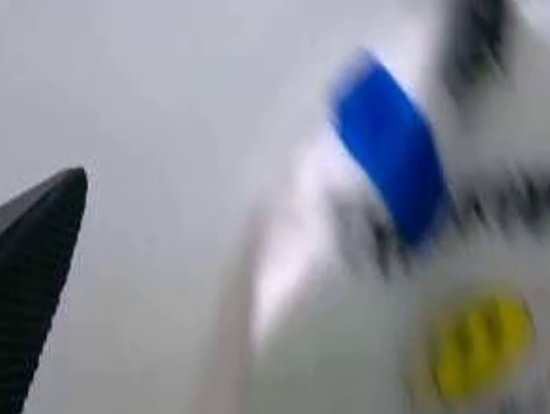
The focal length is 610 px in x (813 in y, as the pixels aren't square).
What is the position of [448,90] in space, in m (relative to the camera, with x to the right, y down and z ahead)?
(0.120, -0.060, 0.417)

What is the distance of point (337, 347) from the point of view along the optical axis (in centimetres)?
39.7

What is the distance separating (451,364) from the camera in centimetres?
45.7

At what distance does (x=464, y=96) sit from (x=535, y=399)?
0.217m

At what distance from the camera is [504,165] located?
457 mm

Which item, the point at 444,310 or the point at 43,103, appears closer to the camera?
the point at 43,103

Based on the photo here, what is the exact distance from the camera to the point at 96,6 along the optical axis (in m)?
0.363

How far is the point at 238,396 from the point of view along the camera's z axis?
43.9 centimetres

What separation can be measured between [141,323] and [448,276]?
0.730ft

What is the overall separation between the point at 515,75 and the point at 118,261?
29.9 centimetres

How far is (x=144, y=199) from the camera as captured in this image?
394mm

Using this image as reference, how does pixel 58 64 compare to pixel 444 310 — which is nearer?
pixel 58 64

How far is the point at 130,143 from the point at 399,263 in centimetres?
18.5

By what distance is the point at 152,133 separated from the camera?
38.7 centimetres

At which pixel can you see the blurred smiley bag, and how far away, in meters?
(448, 354), 0.455 meters

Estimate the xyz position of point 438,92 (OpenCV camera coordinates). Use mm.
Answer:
(112, -58, 413)

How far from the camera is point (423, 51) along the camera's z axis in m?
0.410
